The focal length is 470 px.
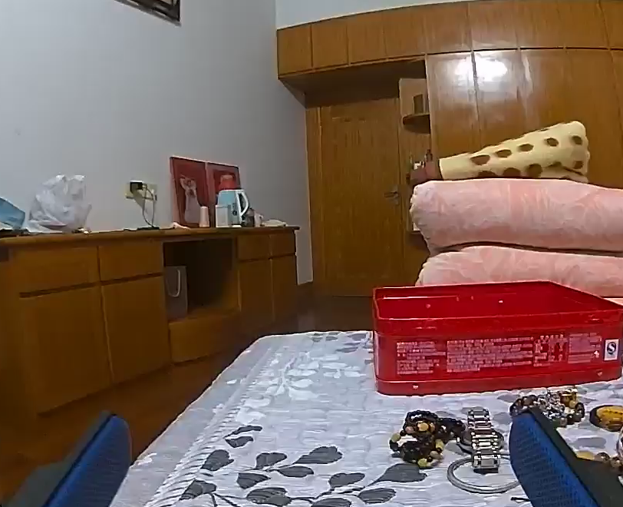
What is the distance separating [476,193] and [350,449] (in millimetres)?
1001

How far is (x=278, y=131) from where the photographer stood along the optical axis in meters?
4.016

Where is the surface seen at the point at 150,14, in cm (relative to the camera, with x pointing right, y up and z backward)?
(-98.3, 147.1, -250.5)

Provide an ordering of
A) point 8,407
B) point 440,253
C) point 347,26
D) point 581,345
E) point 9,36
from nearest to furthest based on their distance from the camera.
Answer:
1. point 581,345
2. point 440,253
3. point 8,407
4. point 9,36
5. point 347,26

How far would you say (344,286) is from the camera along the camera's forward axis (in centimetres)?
435.7

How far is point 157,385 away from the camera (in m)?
1.802

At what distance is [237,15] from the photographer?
3.396 meters

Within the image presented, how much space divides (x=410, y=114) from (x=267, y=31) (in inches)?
57.24

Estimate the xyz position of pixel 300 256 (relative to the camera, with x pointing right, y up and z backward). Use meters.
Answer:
(-0.100, -0.031, -4.241)

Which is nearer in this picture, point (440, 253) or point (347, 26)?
point (440, 253)

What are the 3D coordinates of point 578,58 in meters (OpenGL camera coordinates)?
(2.074, 1.557, -3.048)

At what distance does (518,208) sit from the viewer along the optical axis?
1109mm

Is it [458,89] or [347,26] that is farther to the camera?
[347,26]

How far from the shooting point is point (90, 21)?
208.9 cm

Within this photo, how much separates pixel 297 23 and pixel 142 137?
2.190 metres

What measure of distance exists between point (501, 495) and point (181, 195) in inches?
110.09

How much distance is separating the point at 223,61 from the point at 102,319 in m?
2.316

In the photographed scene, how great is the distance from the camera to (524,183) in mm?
1139

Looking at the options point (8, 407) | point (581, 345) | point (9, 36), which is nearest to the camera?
point (581, 345)

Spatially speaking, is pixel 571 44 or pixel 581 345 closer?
pixel 581 345

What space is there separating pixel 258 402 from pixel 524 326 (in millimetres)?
240

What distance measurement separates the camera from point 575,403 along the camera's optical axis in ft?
1.062

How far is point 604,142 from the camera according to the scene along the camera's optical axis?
302.3 cm
